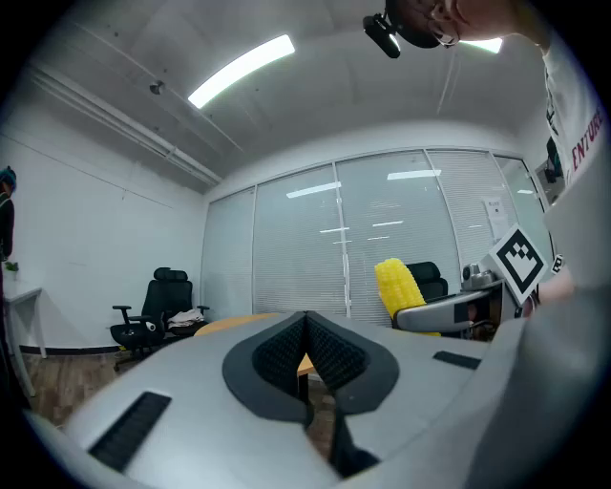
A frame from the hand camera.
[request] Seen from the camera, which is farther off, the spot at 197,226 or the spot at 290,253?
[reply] the spot at 197,226
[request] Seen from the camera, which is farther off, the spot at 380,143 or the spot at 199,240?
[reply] the spot at 199,240
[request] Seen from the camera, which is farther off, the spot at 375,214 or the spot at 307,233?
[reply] the spot at 307,233
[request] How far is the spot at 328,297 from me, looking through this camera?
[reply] 1.27 m
